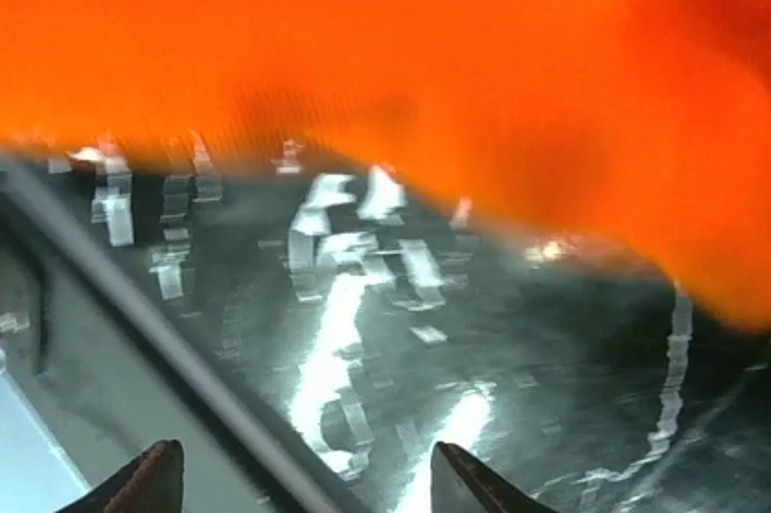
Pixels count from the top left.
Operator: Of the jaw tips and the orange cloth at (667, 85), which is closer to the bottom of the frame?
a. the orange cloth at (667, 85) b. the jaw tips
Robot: b
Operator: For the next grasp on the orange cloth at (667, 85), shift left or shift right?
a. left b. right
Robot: b
